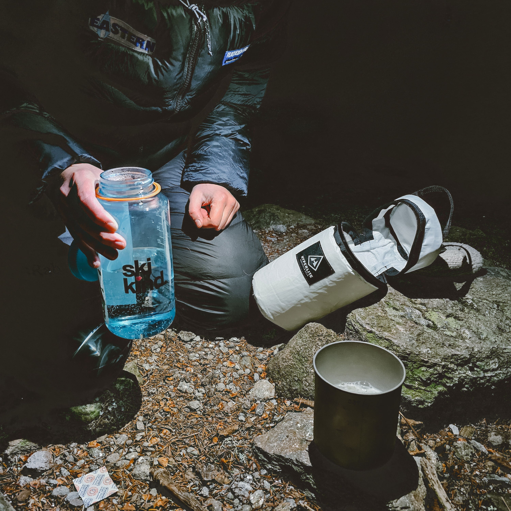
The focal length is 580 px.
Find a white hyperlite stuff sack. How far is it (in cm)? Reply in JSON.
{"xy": [350, 261], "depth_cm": 72.7}
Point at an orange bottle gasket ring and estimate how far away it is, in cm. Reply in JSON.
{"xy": [132, 198], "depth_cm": 55.7}
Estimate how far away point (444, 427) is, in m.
0.696
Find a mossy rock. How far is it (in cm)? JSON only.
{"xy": [274, 216], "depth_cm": 114.9}
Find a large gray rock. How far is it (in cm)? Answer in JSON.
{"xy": [299, 362], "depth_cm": 72.8}
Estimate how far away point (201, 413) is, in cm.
70.2
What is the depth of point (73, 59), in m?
0.758
